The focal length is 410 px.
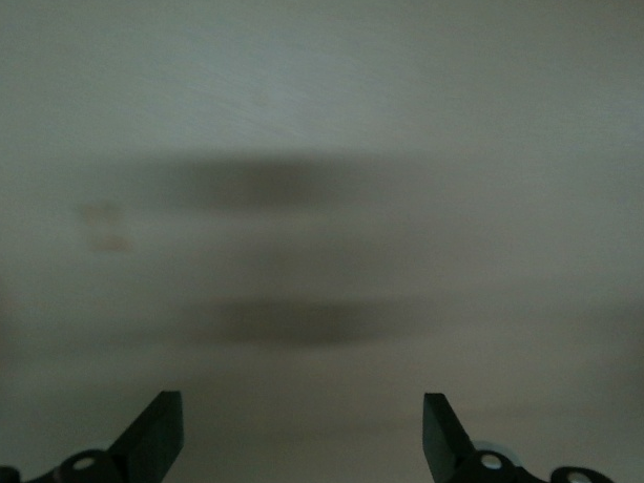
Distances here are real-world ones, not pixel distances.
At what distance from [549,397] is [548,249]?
0.394 feet

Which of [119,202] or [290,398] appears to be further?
[290,398]

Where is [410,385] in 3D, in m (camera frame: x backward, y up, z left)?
(-0.286, -0.103, -0.063)

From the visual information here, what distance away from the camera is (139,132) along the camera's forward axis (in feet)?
0.737

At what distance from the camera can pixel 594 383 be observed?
1.006 ft

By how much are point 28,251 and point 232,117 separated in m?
0.139

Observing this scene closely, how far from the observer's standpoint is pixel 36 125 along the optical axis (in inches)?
8.58

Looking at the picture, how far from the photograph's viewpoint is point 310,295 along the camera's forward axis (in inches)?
10.24

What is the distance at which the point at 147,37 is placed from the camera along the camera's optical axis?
0.214 metres

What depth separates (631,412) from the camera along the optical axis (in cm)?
31.8

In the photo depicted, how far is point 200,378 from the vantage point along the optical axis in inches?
10.43

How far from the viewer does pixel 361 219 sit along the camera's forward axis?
25.2 cm

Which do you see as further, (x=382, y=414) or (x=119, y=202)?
(x=382, y=414)

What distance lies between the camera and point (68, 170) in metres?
0.225

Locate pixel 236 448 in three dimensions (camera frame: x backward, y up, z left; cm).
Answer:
(-28.1, -14.5, 5.9)

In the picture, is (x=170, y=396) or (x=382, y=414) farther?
(x=382, y=414)

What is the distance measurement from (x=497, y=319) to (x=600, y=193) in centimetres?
10.9

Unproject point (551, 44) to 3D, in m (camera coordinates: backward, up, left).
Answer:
(-0.239, 0.117, -0.137)

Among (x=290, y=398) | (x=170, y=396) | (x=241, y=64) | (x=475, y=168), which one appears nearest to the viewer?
(x=170, y=396)

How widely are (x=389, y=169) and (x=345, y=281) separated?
2.97 inches

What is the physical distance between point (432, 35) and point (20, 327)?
11.62 inches

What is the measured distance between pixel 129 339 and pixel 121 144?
0.118 metres

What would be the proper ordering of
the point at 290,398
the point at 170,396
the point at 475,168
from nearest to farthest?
the point at 170,396 → the point at 475,168 → the point at 290,398
